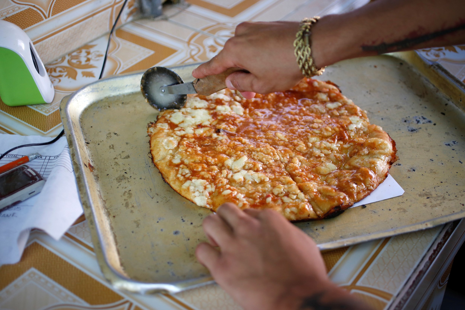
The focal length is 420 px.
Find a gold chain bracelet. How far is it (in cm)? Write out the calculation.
Pixel: (306, 49)
Edge pixels: (304, 18), (308, 77)
Size in the image = √((308 − 304)² + (77 − 18)²) = 59 px
True size ≈ 6.9 cm
Depth = focal length × true size / size in the image = 420 × 6.9 / 59 = 49.1 cm
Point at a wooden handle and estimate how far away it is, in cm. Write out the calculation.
Pixel: (213, 82)
Edge pixels: (195, 90), (242, 69)
Size in the image = √((242 − 195)² + (90 − 69)²) = 51 px
True size ≈ 7.0 cm
Depth = focal length × true size / size in the image = 420 × 7.0 / 51 = 57.6 cm
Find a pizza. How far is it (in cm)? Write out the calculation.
Pixel: (272, 151)
Edge pixels: (151, 147), (394, 155)
Size in the image = √((394 − 151)² + (155 − 147)²) = 243 px
True size ≈ 33.7 cm
Depth = focal length × true size / size in the image = 420 × 33.7 / 243 = 58.2 cm
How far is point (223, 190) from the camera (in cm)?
53.4
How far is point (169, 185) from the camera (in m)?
0.559
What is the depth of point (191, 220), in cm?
52.6
